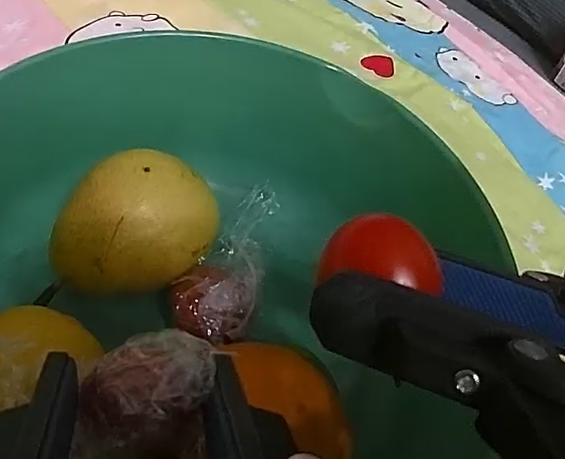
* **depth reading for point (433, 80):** 39 cm
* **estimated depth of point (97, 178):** 17 cm
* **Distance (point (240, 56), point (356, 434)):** 16 cm
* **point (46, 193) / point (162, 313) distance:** 6 cm
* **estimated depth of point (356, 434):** 18 cm
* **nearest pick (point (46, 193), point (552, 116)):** point (46, 193)
